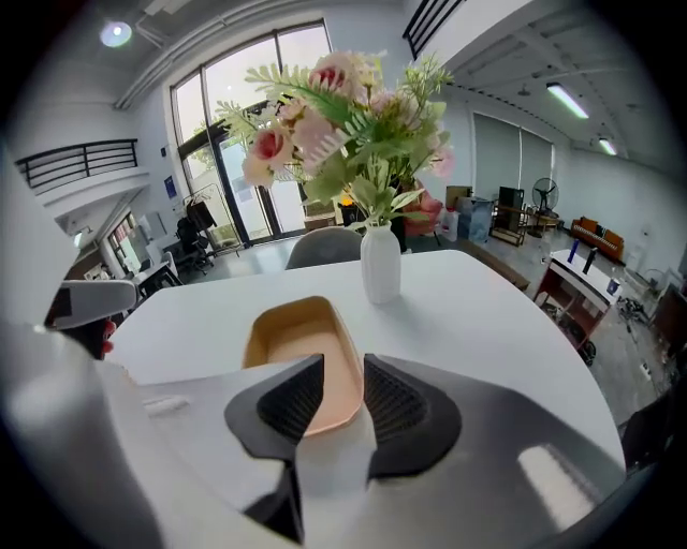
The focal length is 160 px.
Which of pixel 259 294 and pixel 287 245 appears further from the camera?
pixel 287 245

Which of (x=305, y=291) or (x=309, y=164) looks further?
(x=305, y=291)

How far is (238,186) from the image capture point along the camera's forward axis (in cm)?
275.0

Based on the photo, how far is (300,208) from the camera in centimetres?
310.6

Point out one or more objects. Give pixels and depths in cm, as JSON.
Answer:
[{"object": "vase", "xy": [381, 263], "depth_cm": 21.8}, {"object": "white table", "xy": [482, 321], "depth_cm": 19.1}]

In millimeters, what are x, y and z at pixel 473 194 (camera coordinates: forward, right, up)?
(2615, 2720, 1656)

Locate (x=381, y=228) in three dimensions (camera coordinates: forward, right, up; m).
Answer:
(0.203, 0.051, 0.059)

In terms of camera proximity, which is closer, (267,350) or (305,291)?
(267,350)

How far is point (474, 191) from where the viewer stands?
2.579 metres

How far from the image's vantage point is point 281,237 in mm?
3399

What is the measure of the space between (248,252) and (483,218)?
4.713m

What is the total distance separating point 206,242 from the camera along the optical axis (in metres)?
2.914

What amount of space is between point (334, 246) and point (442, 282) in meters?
0.415

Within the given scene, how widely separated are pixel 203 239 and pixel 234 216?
0.841m

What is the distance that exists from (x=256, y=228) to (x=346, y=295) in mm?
3700

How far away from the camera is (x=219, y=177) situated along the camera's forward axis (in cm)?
253.8

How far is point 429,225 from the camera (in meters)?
1.891

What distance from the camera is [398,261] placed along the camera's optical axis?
22.3 cm
